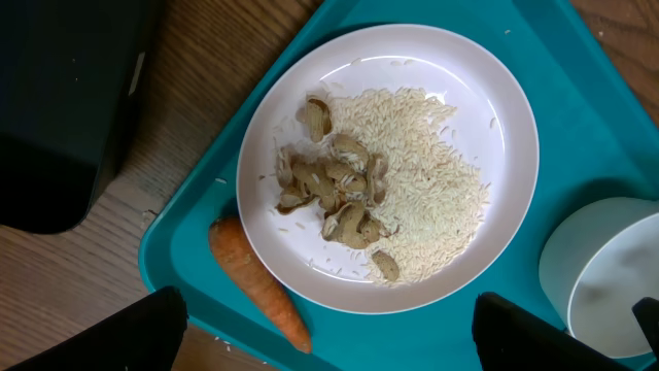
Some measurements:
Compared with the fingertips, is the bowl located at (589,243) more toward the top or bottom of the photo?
top
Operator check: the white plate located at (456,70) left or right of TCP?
right
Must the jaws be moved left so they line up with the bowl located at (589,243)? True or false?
false
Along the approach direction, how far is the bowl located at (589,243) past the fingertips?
around 104 mm
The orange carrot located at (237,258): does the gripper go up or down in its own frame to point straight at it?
down
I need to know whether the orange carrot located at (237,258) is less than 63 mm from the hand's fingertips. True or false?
false
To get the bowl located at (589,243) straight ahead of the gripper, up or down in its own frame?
down
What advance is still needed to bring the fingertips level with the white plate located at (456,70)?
around 134 mm
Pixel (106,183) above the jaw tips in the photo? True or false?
true
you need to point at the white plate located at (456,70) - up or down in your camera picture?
up
